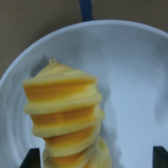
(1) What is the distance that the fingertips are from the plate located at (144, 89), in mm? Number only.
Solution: 72
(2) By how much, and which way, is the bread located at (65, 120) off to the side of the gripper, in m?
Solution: left 0.023
